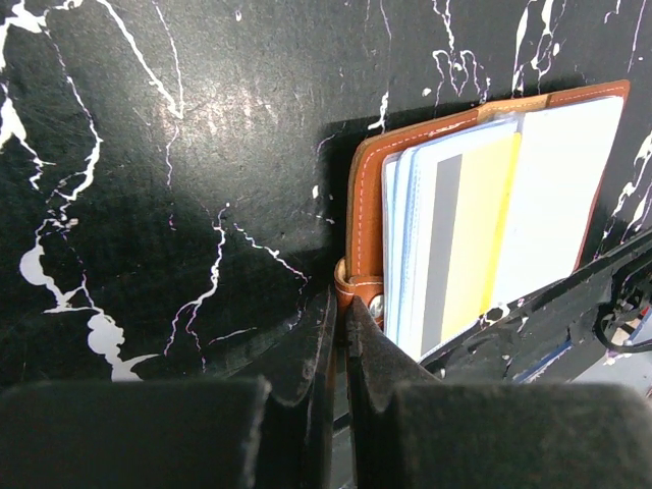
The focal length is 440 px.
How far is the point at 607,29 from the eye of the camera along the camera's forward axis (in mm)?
187

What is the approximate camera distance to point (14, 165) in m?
0.091

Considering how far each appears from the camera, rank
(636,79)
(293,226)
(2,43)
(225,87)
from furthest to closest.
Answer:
(636,79) > (293,226) > (225,87) > (2,43)

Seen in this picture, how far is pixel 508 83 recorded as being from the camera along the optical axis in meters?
0.166

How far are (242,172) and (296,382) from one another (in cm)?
6.5

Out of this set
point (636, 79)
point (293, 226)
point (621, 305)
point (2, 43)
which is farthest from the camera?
point (621, 305)

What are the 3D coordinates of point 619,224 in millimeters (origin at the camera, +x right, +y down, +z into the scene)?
(206, -14, 296)

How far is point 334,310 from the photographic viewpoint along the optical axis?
12.8cm

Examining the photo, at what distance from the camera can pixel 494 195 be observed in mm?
166

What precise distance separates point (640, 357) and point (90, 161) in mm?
633

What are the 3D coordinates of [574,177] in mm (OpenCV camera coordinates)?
(113, -30, 194)

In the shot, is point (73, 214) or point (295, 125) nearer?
point (73, 214)

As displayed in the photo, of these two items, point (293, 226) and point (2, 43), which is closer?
point (2, 43)

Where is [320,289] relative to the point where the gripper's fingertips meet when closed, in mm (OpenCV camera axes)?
(-7, -3, 7)

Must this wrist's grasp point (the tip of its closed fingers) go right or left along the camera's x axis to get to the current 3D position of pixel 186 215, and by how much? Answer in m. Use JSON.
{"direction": "left", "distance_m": 0.041}

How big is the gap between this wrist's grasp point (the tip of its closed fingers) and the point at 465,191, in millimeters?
58

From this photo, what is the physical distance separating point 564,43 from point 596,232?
151mm

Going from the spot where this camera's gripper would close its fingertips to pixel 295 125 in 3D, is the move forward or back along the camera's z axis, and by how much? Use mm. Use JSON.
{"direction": "back", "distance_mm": 26}

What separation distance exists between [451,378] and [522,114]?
15.8 cm

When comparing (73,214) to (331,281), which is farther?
(331,281)

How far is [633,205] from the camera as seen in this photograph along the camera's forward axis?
295mm

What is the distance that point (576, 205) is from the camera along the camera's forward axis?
8.17 inches

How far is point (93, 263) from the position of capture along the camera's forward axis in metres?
0.109

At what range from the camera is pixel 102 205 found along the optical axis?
104 millimetres

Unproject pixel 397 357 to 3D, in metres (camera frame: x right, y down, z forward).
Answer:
(0.015, 0.023, 0.090)

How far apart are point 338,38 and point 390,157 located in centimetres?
3.7

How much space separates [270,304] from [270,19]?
8.4cm
